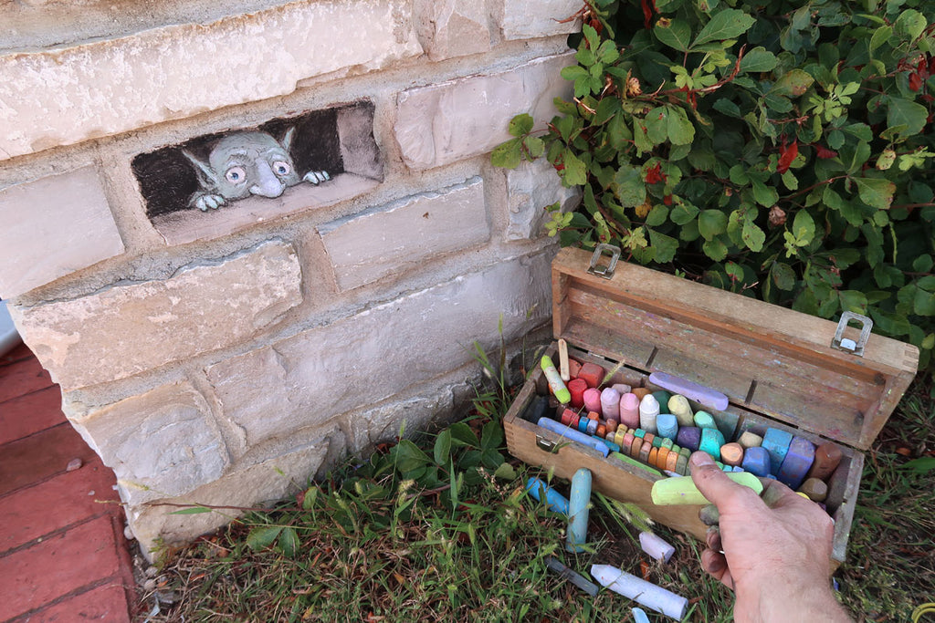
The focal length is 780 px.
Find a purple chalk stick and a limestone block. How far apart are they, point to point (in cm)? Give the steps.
Purple chalk stick: at (690, 390), depth ≈ 80.9 cm
Limestone block: at (381, 348), depth ≈ 81.1 cm
Offset across the image ≈ 32.5 cm
Depth offset = 81.1 - 80.9 = 0.2 cm
Straight-line distance = √(offset across the image² + depth offset²) = √(32.5² + 0.2²) = 32.5 cm
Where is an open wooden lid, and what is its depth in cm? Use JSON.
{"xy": [734, 346], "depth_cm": 78.7}
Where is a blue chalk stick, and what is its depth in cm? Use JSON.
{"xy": [579, 511], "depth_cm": 78.2}
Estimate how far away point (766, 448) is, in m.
0.78
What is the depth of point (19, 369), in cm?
100.4
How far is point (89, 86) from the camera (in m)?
0.57
